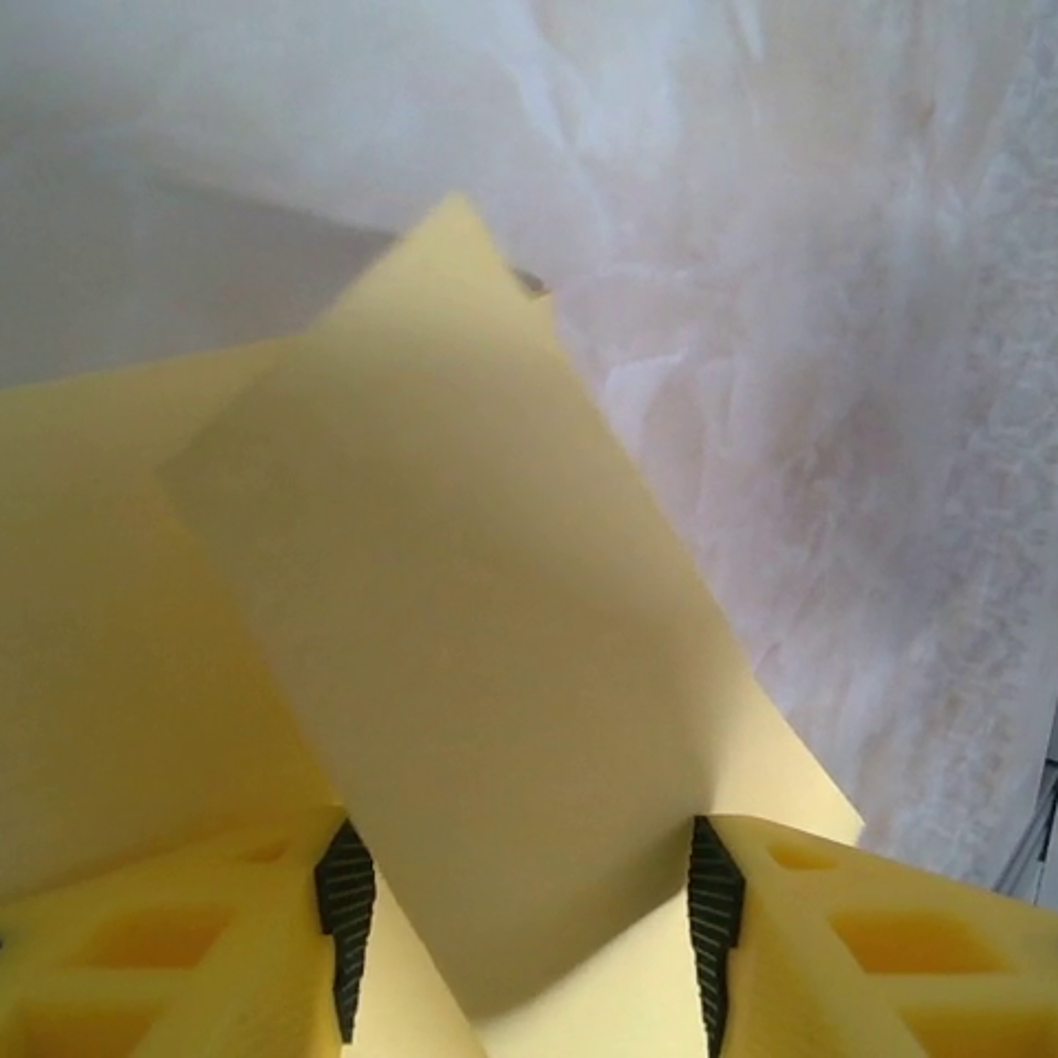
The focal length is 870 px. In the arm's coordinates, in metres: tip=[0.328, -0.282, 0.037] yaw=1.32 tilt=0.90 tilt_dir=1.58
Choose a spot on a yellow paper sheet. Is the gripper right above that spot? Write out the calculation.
Yellow paper sheet: at (508, 662)
Where the gripper would land: (532, 852)
Error right in the image: about -0.003 m
Error up in the image: about 0.023 m
Image right, in the arm's axes = (cos(yaw), sin(yaw)) = (cos(1.32), sin(1.32)) = (0.248, 0.969)
Image up, in the arm's axes = (-sin(yaw), cos(yaw)) = (-0.969, 0.248)
Move = error right * image right + error up * image up = -0.003 * (0.248, 0.969) + 0.023 * (-0.969, 0.248) = (-0.023, 0.003) m
Target = tip + move = (0.328, -0.282) + (-0.023, 0.003) = (0.305, -0.279) m
Length of the move = sqrt((-0.023)^2 + 0.003^2) = 0.023 m
Lined up (within 0.02 m)? 0.023 >= 0.02, so no
